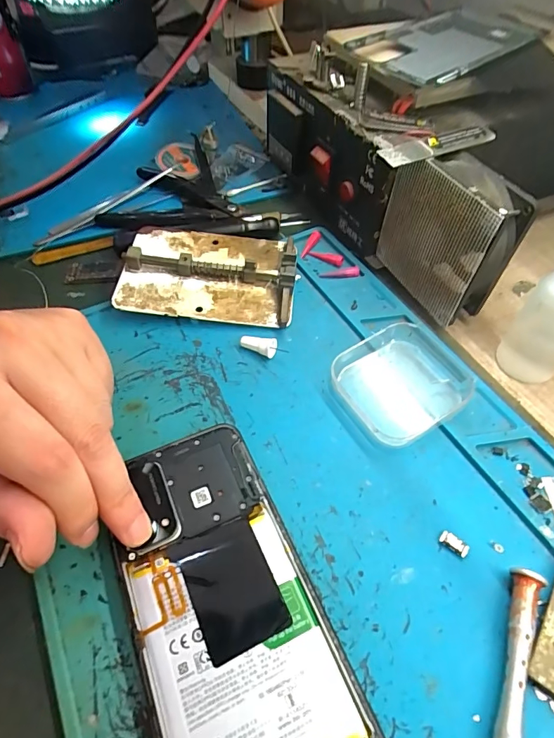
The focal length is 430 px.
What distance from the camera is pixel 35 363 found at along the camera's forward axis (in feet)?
0.532

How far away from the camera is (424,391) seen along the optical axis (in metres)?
0.247

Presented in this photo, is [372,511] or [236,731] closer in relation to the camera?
[236,731]

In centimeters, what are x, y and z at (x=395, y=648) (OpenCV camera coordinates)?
(4.8, 11.4, 17.5)

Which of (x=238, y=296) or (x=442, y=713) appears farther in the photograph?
(x=238, y=296)

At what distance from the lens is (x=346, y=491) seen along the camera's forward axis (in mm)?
215

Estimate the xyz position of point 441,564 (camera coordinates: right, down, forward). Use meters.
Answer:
(0.075, 0.088, 0.194)

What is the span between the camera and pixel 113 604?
7.27 inches

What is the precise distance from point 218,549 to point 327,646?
5.8 cm

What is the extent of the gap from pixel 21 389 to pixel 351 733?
17.1cm

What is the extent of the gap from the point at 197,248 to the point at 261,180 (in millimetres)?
115

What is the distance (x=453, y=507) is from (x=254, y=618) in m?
0.107

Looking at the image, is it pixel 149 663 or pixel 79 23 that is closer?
pixel 149 663

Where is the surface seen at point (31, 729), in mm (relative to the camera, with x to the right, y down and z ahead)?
(-93, 136, 162)

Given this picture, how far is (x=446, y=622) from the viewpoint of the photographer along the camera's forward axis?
0.180 meters

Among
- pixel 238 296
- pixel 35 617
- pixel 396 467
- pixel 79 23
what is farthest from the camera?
pixel 79 23

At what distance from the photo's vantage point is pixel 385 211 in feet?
0.929

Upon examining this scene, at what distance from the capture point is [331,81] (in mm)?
295

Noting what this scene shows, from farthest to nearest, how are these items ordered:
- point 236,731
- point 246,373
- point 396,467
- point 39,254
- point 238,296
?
point 39,254 > point 238,296 > point 246,373 > point 396,467 > point 236,731

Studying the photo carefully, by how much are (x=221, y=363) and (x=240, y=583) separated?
12.7cm

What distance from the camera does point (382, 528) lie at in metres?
0.203

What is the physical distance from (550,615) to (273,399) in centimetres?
15.9

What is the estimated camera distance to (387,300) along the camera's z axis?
292 millimetres
